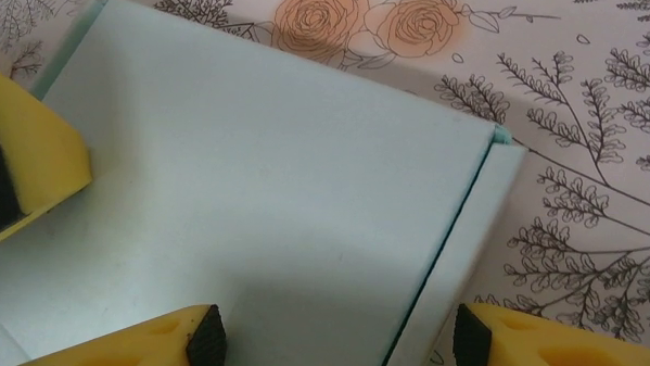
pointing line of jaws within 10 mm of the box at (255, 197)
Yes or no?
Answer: no
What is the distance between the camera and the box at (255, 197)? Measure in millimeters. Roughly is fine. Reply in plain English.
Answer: The z-distance from the camera to the box at (255, 197) is 107 mm.
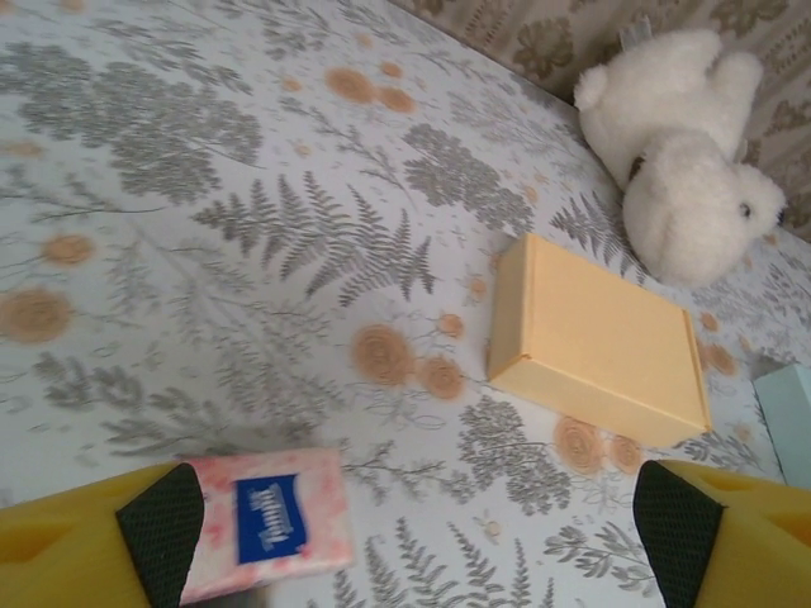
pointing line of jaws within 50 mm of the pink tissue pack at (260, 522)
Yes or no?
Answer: no
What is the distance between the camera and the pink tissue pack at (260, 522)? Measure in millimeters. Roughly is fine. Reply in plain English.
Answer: The z-distance from the camera to the pink tissue pack at (260, 522) is 203 mm.
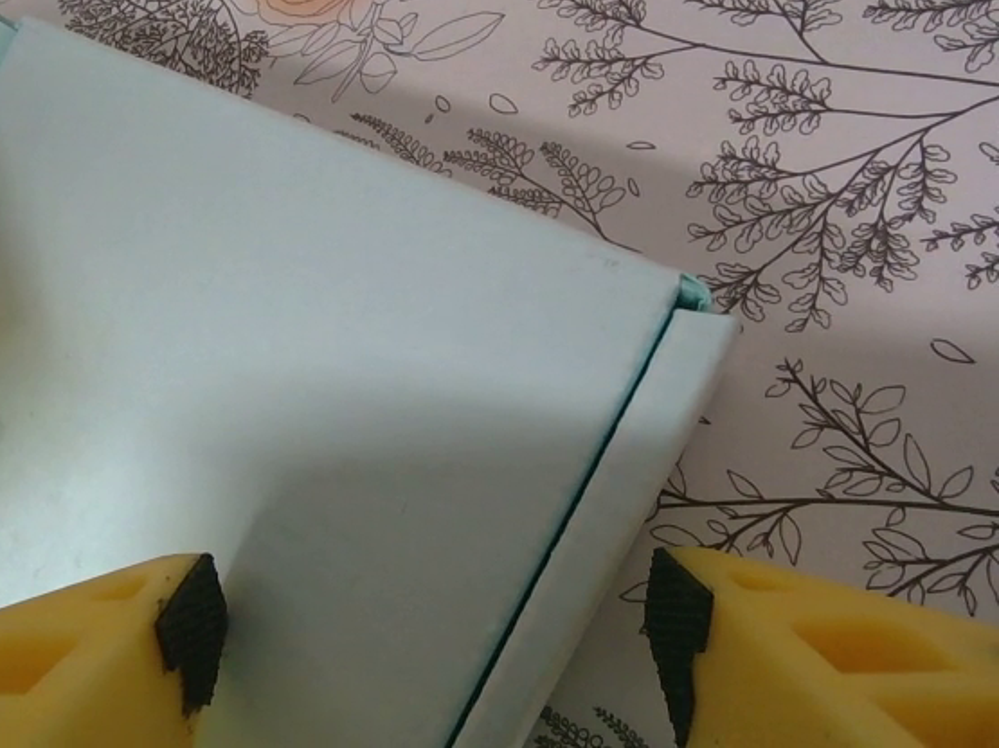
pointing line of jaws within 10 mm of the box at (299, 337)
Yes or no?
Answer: no
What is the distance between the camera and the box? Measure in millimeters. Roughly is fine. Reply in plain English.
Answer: The z-distance from the camera to the box is 101 mm.
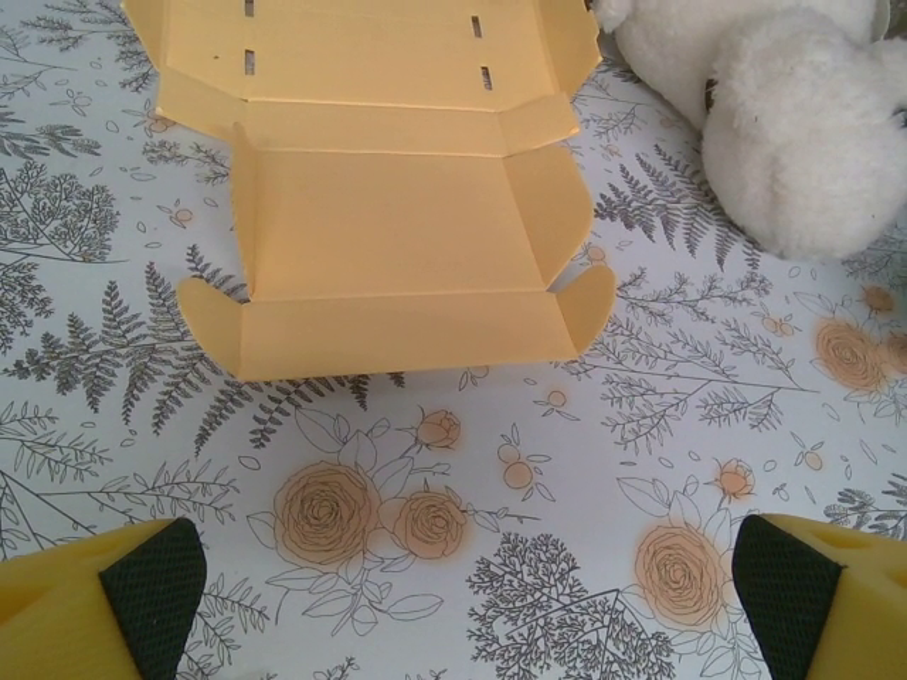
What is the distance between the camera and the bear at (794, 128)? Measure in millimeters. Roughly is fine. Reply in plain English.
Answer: The z-distance from the camera to the bear at (794, 128) is 267 mm.
